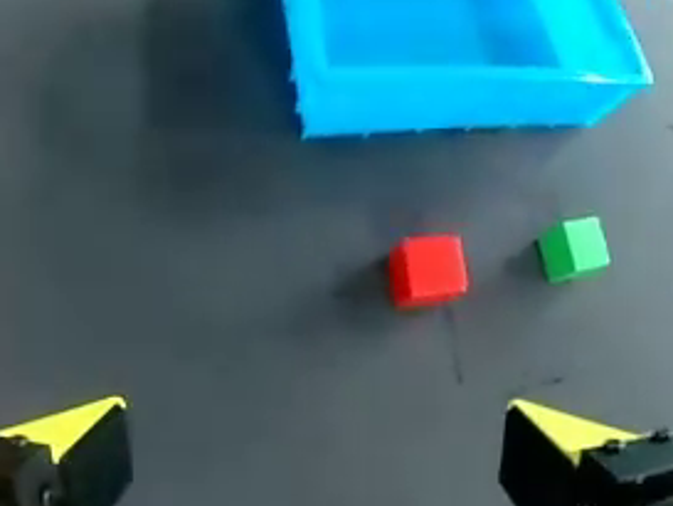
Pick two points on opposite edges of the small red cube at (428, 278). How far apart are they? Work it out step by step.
Actual span ≈ 3.3 cm
Endpoints: (425, 239), (431, 305)
Span in pixels = √((431 - 425)² + (305 - 239)²) = 66 px
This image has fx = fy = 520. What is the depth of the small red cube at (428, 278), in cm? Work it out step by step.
Distance = focal length × actual span / span in pixels = 520 × 3.3 / 66 = 26.0 cm
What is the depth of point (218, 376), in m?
0.250
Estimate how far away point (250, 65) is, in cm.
31.4
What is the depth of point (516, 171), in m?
0.315
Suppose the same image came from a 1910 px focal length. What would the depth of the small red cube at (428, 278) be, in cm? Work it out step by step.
Distance = focal length × actual span / span in pixels = 1910 × 3.3 / 66 = 95.5 cm
